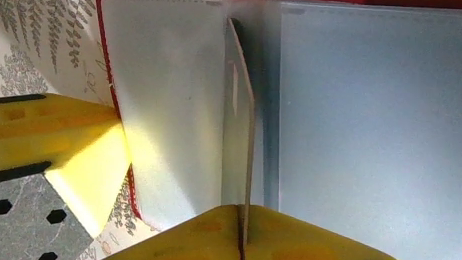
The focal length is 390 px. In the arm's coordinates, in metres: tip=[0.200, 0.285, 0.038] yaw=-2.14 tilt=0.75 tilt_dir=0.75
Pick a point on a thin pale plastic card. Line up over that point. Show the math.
Thin pale plastic card: pixel (243, 118)
Going straight down, the gripper lands at: (292, 188)
Error right in the picture ≈ -0.013 m
Error up in the picture ≈ 0.019 m
Picture right, in the arm's axes = (cos(yaw), sin(yaw)) = (cos(-2.14), sin(-2.14)) = (-0.539, -0.842)
Picture up, in the arm's axes = (-sin(yaw), cos(yaw)) = (0.842, -0.539)
Move = error right × picture right + error up × picture up = -0.013 × (-0.539, -0.842) + 0.019 × (0.842, -0.539) = (0.023, 0.001) m
Target = tip + move = (0.200, 0.285) + (0.023, 0.001) = (0.223, 0.286) m
Length of the move = √(0.023² + 0.001²) = 0.023 m
Lined up to begin with (within 0.02 m)? 0.023 ≥ 0.02, so no
